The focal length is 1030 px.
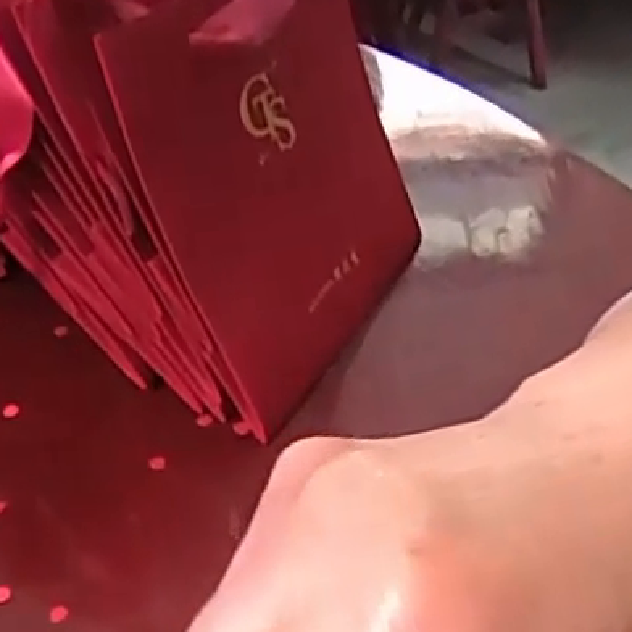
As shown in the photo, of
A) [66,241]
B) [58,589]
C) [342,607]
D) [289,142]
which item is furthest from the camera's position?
[58,589]

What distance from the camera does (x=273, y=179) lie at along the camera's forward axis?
36.1 centimetres

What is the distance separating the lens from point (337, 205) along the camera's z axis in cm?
38.9

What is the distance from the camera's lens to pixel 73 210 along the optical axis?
1.058ft

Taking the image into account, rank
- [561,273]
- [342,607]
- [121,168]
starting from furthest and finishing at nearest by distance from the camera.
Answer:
[561,273] → [121,168] → [342,607]

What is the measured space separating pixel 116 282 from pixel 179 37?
0.265ft

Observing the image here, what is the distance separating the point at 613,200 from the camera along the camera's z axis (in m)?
0.482

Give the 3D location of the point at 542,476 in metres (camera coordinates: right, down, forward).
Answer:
(0.040, 0.028, 0.184)

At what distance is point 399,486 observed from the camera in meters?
0.170

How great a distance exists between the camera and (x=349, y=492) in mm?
168

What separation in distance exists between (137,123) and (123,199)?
0.077 feet

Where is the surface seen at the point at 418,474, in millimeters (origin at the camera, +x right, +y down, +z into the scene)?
(17, 26, 174)

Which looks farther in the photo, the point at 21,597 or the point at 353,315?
the point at 21,597

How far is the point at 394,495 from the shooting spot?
0.167 meters

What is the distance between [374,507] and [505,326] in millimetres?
346

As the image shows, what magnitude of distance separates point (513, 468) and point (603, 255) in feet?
1.064

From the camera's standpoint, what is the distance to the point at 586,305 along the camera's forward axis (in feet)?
1.626

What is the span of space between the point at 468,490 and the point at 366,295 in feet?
0.776

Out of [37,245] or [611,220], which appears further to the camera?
[611,220]

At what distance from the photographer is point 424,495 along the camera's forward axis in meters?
0.168

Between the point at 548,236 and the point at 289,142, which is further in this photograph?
the point at 548,236

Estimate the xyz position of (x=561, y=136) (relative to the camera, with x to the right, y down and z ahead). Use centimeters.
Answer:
(58.3, -42.8, 245.6)

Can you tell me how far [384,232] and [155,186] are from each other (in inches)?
4.83
